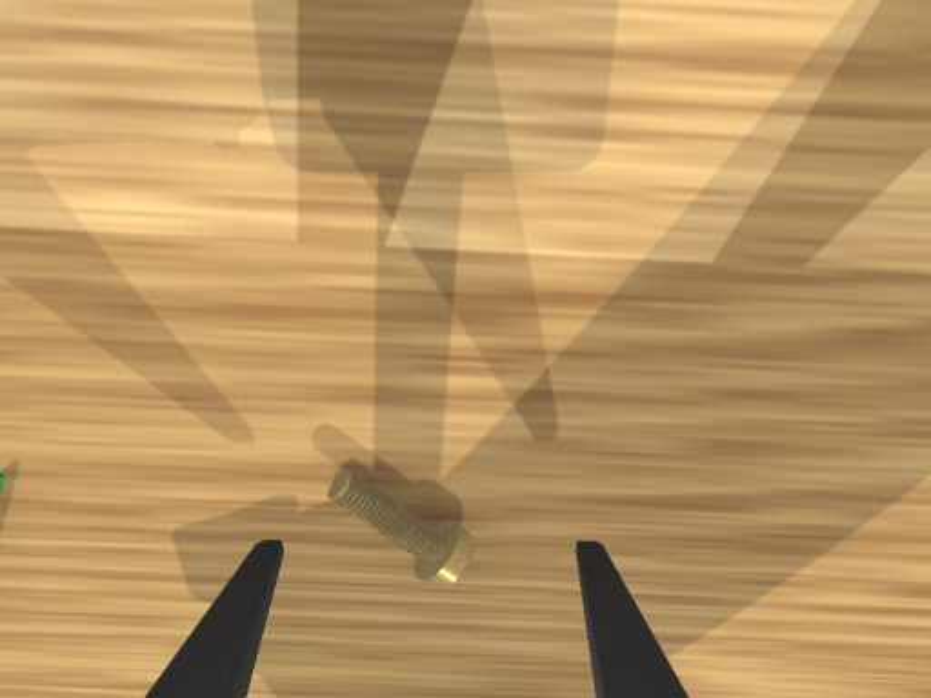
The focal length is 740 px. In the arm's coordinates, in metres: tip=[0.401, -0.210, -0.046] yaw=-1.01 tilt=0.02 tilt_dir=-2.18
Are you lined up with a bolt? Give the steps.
Bolt: pixel (426, 542)
Going straight down, the gripper lands at: (432, 487)
Offset right in the image: about -0.001 m
Offset up in the image: about -0.008 m
Image right, in the arm's axes = (cos(yaw), sin(yaw)) = (cos(-1.01), sin(-1.01)) = (0.532, -0.847)
Image up, in the arm's axes = (-sin(yaw), cos(yaw)) = (0.847, 0.532)
Move = offset right * image right + offset up * image up = -0.001 * (0.532, -0.847) + (-0.008) * (0.847, 0.532) = (-0.007, -0.003) m
Target = tip + move = (0.401, -0.210) + (-0.007, -0.003) = (0.394, -0.213) m
Distance to move = sqrt((-0.007)^2 + (-0.003)^2) = 0.008 m
Lined up (within 0.02 m)? 0.008 < 0.02, so yes
